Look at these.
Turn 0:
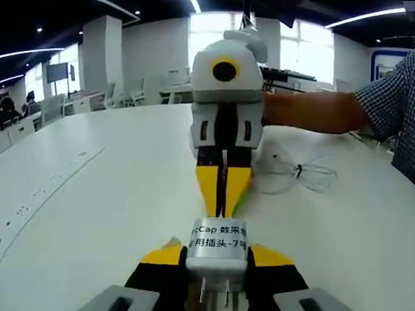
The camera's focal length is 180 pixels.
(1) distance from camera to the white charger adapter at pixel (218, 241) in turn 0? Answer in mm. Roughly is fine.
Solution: Around 91 millimeters.
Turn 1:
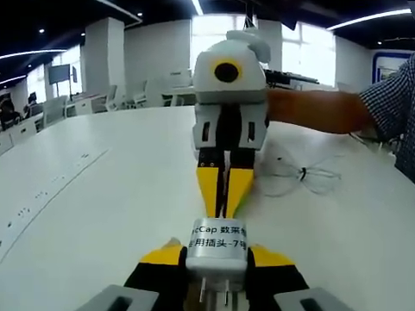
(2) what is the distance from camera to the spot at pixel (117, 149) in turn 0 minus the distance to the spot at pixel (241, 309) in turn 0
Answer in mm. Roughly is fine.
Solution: Around 233 millimeters.
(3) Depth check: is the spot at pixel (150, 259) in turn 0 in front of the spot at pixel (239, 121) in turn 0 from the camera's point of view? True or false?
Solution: True.
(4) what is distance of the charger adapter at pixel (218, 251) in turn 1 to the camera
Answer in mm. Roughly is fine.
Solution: Around 84 millimeters.
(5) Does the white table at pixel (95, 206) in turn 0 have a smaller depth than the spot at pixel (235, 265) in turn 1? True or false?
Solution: False.
